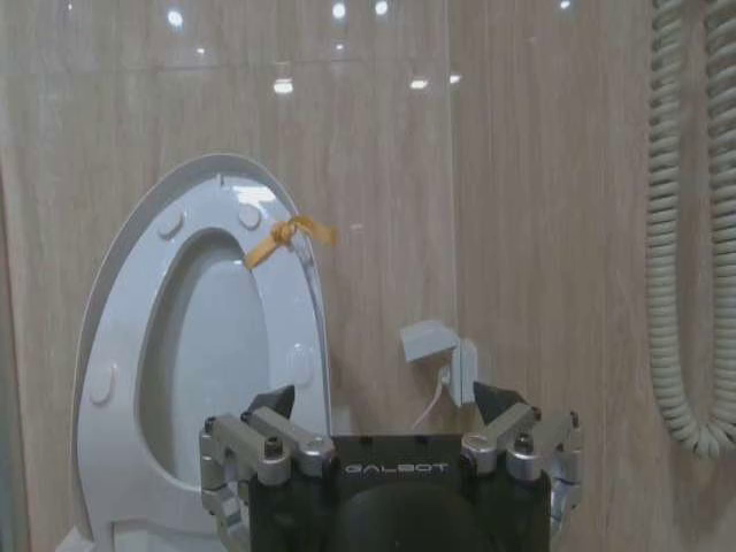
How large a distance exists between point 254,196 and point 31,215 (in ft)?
2.154

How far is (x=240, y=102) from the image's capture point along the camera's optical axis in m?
0.874

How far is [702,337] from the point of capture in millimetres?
265

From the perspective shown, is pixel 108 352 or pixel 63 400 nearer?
pixel 108 352

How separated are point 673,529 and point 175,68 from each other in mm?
1048

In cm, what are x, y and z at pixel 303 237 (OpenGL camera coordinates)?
(-11.0, 5.2, -59.0)

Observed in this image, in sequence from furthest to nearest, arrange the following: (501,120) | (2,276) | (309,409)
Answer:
(2,276), (501,120), (309,409)

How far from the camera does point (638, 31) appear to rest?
13.40 inches

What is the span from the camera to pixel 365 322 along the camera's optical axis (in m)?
0.911

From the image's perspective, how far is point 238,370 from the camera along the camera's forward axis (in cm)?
60.9

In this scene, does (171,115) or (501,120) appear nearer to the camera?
(501,120)

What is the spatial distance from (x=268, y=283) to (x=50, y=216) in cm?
67.2

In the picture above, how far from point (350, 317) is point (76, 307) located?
646mm

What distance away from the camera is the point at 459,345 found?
78.0cm

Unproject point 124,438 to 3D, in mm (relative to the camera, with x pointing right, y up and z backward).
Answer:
(-360, -171, -539)

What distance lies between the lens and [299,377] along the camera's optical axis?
1.793ft

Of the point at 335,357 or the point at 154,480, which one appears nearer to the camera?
the point at 154,480

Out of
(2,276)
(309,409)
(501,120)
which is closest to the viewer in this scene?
(309,409)

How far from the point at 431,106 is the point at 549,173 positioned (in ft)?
1.534

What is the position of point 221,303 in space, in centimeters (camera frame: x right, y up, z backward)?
(-25.1, -2.7, -61.9)

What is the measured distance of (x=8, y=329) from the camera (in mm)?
862

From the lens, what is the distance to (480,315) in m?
0.752

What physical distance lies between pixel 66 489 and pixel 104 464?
51.8 centimetres
